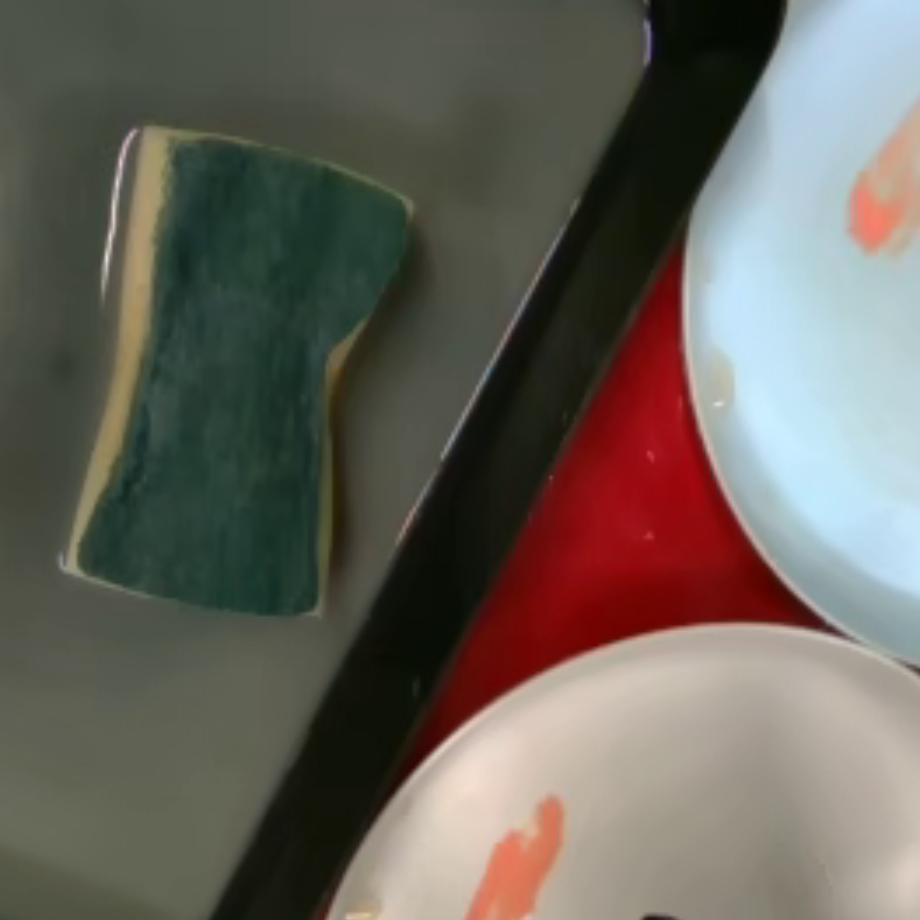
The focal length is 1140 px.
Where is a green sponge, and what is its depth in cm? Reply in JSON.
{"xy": [260, 250], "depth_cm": 21.3}
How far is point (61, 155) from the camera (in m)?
0.231
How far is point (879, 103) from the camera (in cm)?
24.9
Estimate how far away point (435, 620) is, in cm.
23.9
